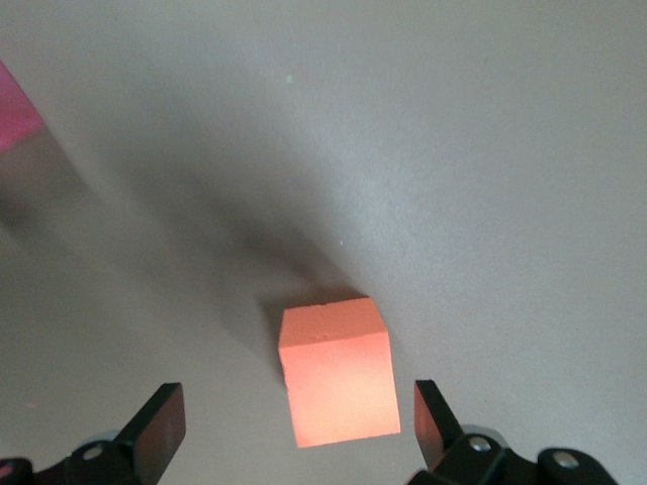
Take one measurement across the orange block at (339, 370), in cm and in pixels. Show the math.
Physical size ≈ 5.6 cm
Edges: (285, 379), (391, 363)
Size in the image = sqrt((391 - 285)^2 + (379 - 363)^2) = 107 px
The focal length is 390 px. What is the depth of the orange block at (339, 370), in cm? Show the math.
Distance = focal length * physical size / size in the image = 390 * 5.6 / 107 = 20.4 cm
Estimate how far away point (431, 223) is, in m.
0.252
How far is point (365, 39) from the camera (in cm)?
23.2
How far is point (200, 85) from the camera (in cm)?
23.3
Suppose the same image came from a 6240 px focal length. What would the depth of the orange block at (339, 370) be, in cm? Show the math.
Distance = focal length * physical size / size in the image = 6240 * 5.6 / 107 = 326.6 cm
